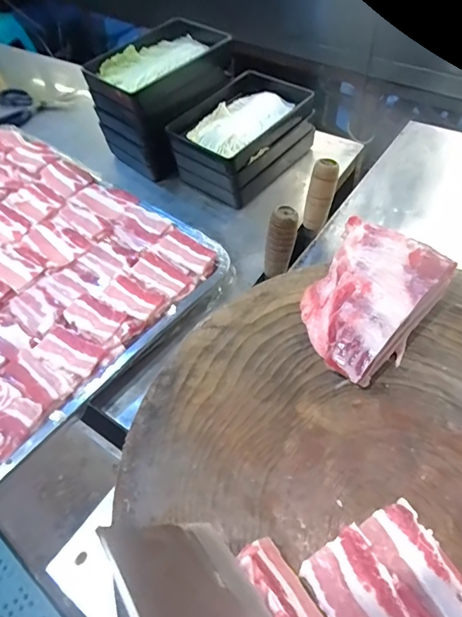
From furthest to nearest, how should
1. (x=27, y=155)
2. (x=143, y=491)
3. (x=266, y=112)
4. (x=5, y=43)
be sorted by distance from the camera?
(x=5, y=43) > (x=27, y=155) > (x=266, y=112) > (x=143, y=491)

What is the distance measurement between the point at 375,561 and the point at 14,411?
0.348m

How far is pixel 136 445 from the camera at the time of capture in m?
0.335

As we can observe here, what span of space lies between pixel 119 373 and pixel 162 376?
113mm

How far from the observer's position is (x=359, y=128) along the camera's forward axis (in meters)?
1.286

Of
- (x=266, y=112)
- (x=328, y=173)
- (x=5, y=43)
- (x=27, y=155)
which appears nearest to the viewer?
(x=328, y=173)

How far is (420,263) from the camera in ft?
1.129

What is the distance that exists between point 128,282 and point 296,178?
12.13 inches

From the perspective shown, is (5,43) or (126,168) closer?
(126,168)

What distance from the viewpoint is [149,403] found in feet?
1.163

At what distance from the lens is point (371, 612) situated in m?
0.258

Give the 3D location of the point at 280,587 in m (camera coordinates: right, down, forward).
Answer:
(0.029, 0.162, 0.251)

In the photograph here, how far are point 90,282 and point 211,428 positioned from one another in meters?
0.286

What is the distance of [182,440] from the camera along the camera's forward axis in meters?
0.334

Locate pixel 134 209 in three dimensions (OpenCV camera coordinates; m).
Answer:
(-0.134, -0.138, 0.600)

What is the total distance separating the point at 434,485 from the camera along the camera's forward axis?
11.75 inches

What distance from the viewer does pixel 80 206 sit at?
24.29 inches

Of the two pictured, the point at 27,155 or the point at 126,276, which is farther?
the point at 27,155

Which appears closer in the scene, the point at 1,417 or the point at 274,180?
the point at 1,417

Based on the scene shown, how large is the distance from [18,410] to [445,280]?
41.4 cm

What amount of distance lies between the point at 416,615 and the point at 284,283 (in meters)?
0.265

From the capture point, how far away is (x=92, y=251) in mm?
572

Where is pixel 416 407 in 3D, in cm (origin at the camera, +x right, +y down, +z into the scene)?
(14.3, 7.6, 33.2)
